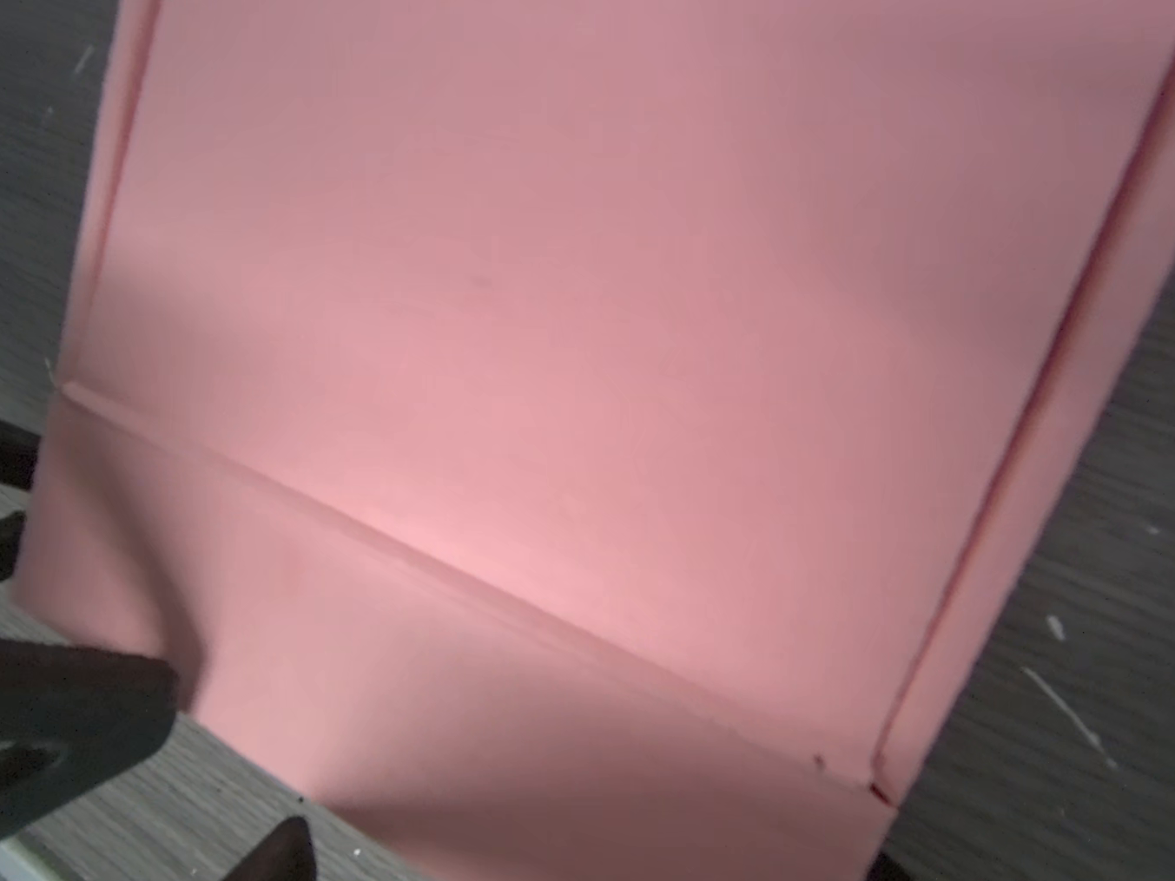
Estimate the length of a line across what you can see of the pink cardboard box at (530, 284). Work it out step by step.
True size ≈ 14.3 cm
Endpoints: (107, 76), (1035, 533)
Size in pixels = √((1035 − 107)² + (533 − 76)²) = 1034 px
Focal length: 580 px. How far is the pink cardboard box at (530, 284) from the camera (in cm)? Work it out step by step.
Distance from the camera = focal length × true size ÷ size in pixels = 580 × 14.3 ÷ 1034 = 8.0 cm
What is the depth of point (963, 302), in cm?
6.3
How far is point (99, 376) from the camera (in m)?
0.10
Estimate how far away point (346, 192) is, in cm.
8.2
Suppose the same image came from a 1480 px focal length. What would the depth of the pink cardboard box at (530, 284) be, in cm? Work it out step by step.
Distance from the camera = focal length × true size ÷ size in pixels = 1480 × 14.3 ÷ 1034 = 20.5 cm
